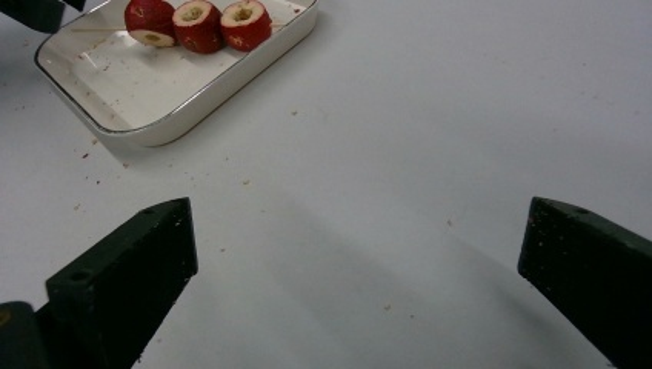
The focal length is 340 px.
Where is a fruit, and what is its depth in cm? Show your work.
Position in the image: (194, 23)
Opposite edges: (174, 26), (219, 26)
Span in the image = 219 - 174 = 45 px
Real span: about 2.5 cm
Depth = focal length * real span / span in the image = 340 * 2.5 / 45 = 18.9 cm
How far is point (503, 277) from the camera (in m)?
0.109
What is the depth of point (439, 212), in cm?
12.5
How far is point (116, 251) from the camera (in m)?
0.064
